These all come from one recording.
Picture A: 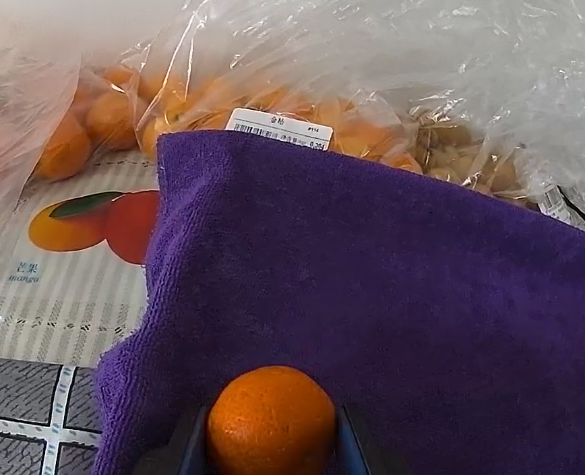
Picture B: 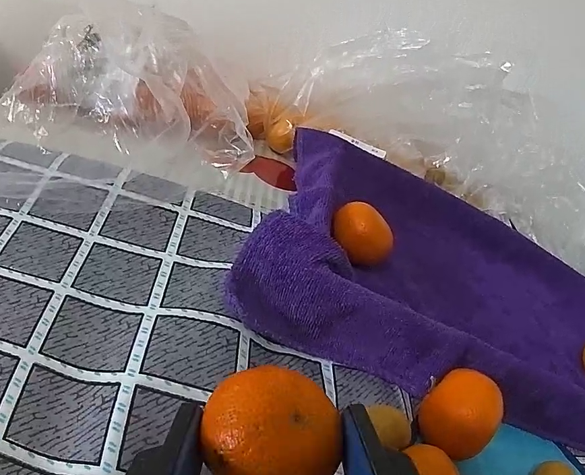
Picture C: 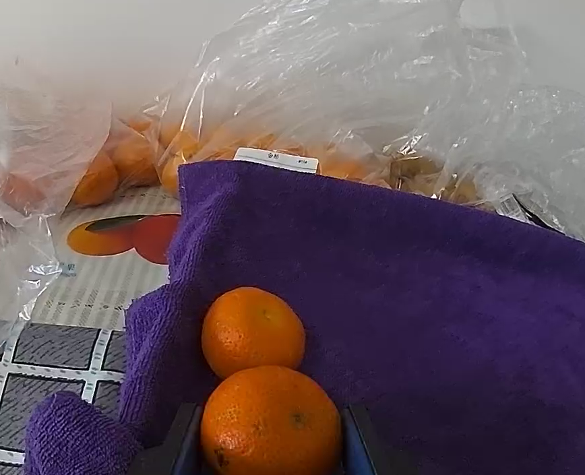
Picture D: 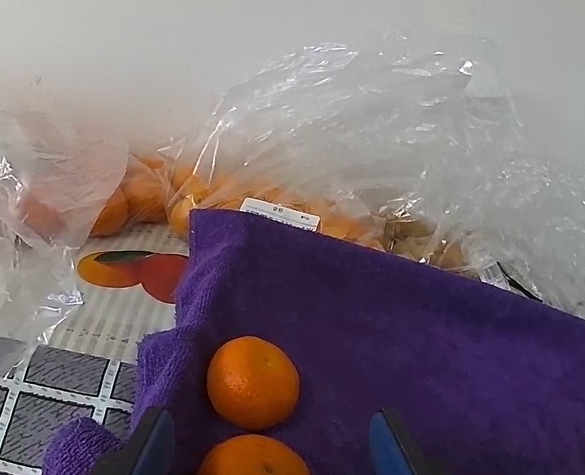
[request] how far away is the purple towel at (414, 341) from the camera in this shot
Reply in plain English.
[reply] In this image, the depth of the purple towel at (414, 341) is roughly 248 mm.
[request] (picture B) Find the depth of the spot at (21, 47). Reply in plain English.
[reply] From the lens, the spot at (21, 47) is about 398 mm away.
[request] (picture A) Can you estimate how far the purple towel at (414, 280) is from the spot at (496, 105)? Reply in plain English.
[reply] Taking depth into account, the spot at (496, 105) and the purple towel at (414, 280) are 150 mm apart.
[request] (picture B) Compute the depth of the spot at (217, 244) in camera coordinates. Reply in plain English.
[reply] The spot at (217, 244) has a depth from the camera of 224 mm.
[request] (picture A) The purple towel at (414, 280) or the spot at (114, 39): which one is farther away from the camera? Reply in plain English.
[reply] Comparing the purple towel at (414, 280) with the spot at (114, 39), the object at greater depth is the spot at (114, 39).
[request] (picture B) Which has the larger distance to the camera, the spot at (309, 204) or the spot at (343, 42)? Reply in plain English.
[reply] Of the spot at (309, 204) and the spot at (343, 42), the more remote from the camera is the spot at (343, 42).
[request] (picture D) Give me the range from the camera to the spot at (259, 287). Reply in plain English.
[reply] Seen from the camera, the spot at (259, 287) lies at a depth of 228 mm.
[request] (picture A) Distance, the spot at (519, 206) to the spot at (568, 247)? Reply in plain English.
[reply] The distance of the spot at (519, 206) from the spot at (568, 247) is about 38 mm.
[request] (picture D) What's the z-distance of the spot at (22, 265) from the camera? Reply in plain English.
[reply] From the lens, the spot at (22, 265) is about 182 mm away.
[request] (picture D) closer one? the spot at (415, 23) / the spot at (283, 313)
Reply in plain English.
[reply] Between the spot at (415, 23) and the spot at (283, 313), the one closer to the camera is the spot at (283, 313).
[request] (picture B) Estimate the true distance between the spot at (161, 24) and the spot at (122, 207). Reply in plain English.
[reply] The 3D distance between the spot at (161, 24) and the spot at (122, 207) comes to 191 mm.
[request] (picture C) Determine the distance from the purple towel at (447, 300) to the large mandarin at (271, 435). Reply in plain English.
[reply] The actual distance between the purple towel at (447, 300) and the large mandarin at (271, 435) is close to 158 mm.
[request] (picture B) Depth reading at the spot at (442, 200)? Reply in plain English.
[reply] The photo places the spot at (442, 200) at a depth of 355 mm.
